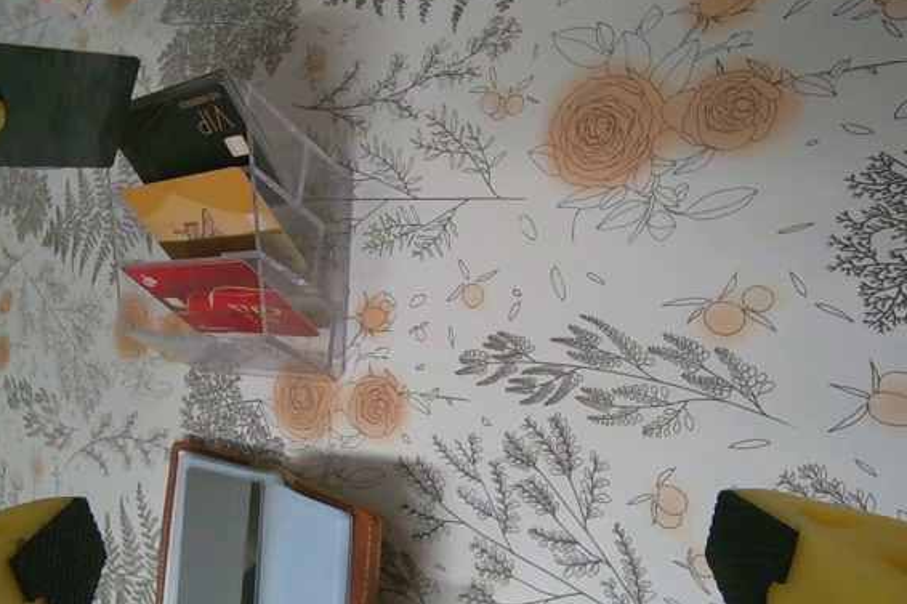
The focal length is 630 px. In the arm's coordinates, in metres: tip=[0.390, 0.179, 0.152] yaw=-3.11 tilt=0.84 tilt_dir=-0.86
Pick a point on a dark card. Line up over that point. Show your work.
Dark card: at (42, 100)
Where the gripper would land: (645, 452)
Error right in the picture ≈ -0.159 m
Error up in the picture ≈ 0.124 m
Picture right, in the arm's axes = (cos(yaw), sin(yaw)) = (cos(-3.11), sin(-3.11)) = (-1.000, -0.032)
Picture up, in the arm's axes = (-sin(yaw), cos(yaw)) = (0.032, -1.000)
Move = error right × picture right + error up × picture up = -0.159 × (-1.000, -0.032) + 0.124 × (0.032, -1.000) = (0.163, -0.119) m
Goal = tip + move = (0.390, 0.179) + (0.163, -0.119) = (0.553, 0.060) m
Distance to move = √(0.163² + (-0.119)²) = 0.202 m
Lined up to begin with (within 0.02 m)? 0.202 ≥ 0.02, so no
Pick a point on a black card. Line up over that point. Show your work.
Black card: at (188, 132)
Where the gripper would land: (645, 452)
Error right in the picture ≈ -0.158 m
Error up in the picture ≈ 0.132 m
Picture right, in the arm's axes = (cos(yaw), sin(yaw)) = (cos(-3.11), sin(-3.11)) = (-1.000, -0.032)
Picture up, in the arm's axes = (-sin(yaw), cos(yaw)) = (0.032, -1.000)
Move = error right × picture right + error up × picture up = -0.158 × (-1.000, -0.032) + 0.132 × (0.032, -1.000) = (0.162, -0.127) m
Goal = tip + move = (0.390, 0.179) + (0.162, -0.127) = (0.552, 0.052) m
Distance to move = √(0.162² + (-0.127)²) = 0.206 m
Lined up to begin with (within 0.02 m)? 0.206 ≥ 0.02, so no
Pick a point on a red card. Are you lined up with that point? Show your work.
Red card: at (221, 302)
Where the gripper would land: (645, 452)
Error right in the picture ≈ -0.171 m
Error up in the picture ≈ 0.064 m
Picture right, in the arm's axes = (cos(yaw), sin(yaw)) = (cos(-3.11), sin(-3.11)) = (-1.000, -0.032)
Picture up, in the arm's axes = (-sin(yaw), cos(yaw)) = (0.032, -1.000)
Move = error right × picture right + error up × picture up = -0.171 × (-1.000, -0.032) + 0.064 × (0.032, -1.000) = (0.173, -0.059) m
Goal = tip + move = (0.390, 0.179) + (0.173, -0.059) = (0.563, 0.120) m
Distance to move = √(0.173² + (-0.059)²) = 0.183 m
Lined up (within 0.02 m)? 0.183 ≥ 0.02, so no
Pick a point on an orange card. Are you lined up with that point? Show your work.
Orange card: at (209, 212)
Where the gripper would land: (645, 452)
Error right in the picture ≈ -0.162 m
Error up in the picture ≈ 0.101 m
Picture right, in the arm's axes = (cos(yaw), sin(yaw)) = (cos(-3.11), sin(-3.11)) = (-1.000, -0.032)
Picture up, in the arm's axes = (-sin(yaw), cos(yaw)) = (0.032, -1.000)
Move = error right × picture right + error up × picture up = -0.162 × (-1.000, -0.032) + 0.101 × (0.032, -1.000) = (0.165, -0.096) m
Goal = tip + move = (0.390, 0.179) + (0.165, -0.096) = (0.555, 0.083) m
Distance to move = √(0.165² + (-0.096)²) = 0.191 m
Lined up (within 0.02 m)? 0.191 ≥ 0.02, so no
